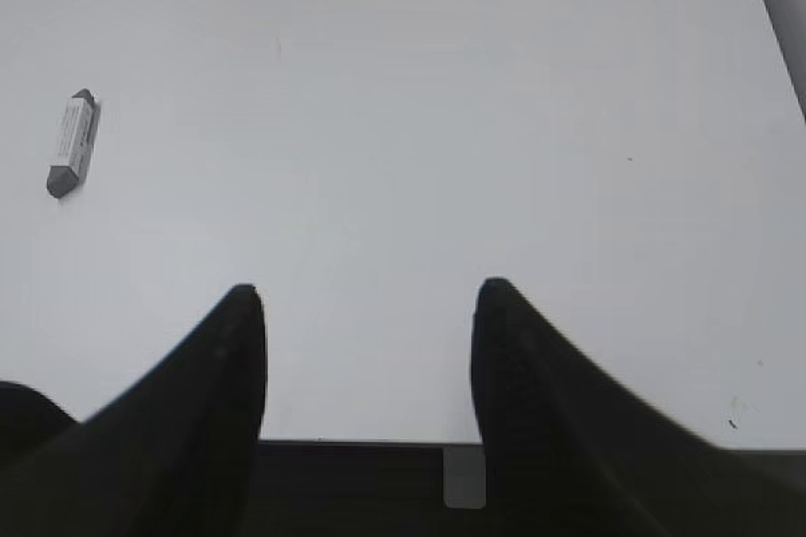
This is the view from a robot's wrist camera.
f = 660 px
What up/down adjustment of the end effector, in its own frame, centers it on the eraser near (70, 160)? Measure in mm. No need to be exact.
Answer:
56mm down.
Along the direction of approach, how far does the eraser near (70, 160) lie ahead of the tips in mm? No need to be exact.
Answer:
235mm.
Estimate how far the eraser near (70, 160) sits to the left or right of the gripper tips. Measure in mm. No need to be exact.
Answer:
158mm left.
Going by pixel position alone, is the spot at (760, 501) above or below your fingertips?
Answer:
Below.
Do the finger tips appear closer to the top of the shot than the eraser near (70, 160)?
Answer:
No.
